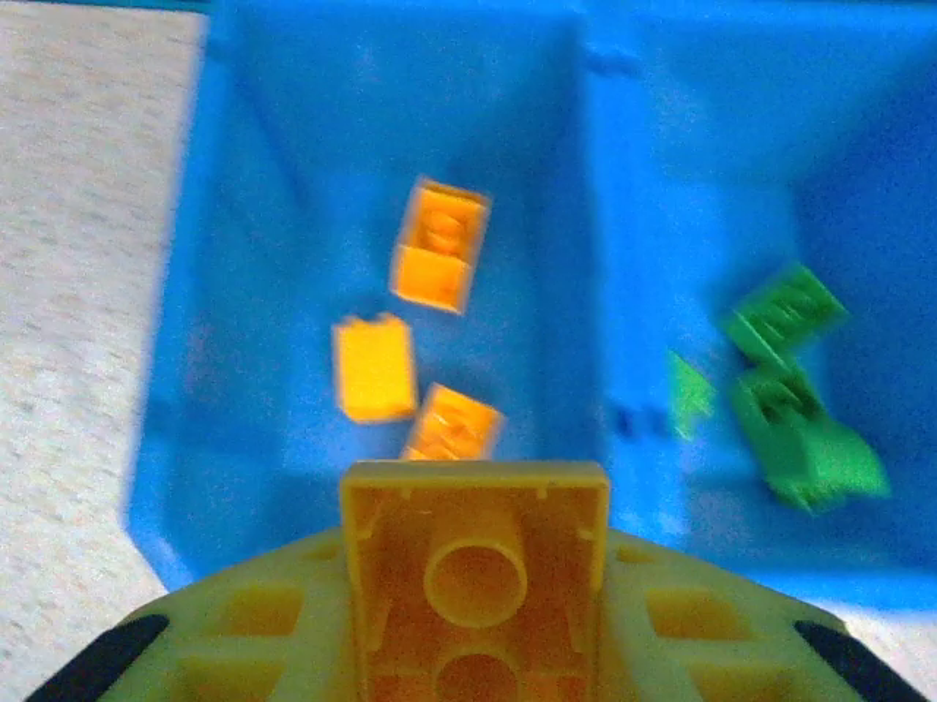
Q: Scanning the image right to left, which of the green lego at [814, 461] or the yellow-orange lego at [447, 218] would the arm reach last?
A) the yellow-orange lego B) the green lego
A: A)
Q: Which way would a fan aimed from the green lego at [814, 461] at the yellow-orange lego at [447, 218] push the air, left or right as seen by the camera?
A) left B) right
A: A)
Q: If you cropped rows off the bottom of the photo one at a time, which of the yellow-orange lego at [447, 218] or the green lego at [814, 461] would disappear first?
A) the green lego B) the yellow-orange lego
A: A)
